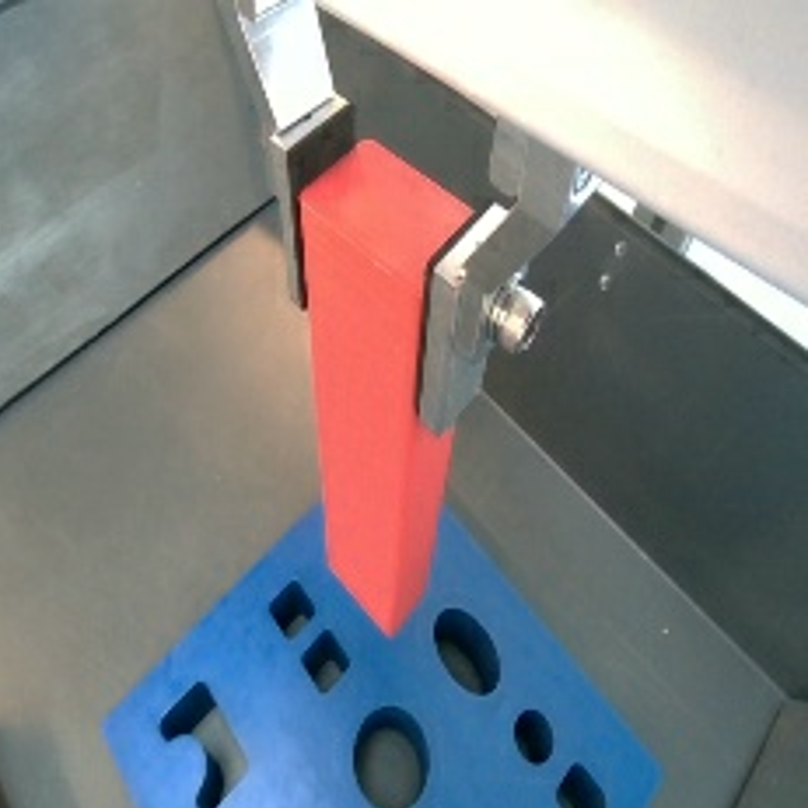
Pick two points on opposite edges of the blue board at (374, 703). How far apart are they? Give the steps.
Real size ≈ 28.3 cm
Edges: (124, 703), (603, 703)
Apparent size = 603 - 124 = 479 px
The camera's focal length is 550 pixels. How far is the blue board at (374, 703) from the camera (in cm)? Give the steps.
Depth = focal length · real size / apparent size = 550 · 28.3 / 479 = 32.5 cm
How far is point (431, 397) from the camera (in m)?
0.131
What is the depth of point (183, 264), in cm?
53.8
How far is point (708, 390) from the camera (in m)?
0.334
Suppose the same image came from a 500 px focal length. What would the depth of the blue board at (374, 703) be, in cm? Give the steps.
Depth = focal length · real size / apparent size = 500 · 28.3 / 479 = 29.5 cm
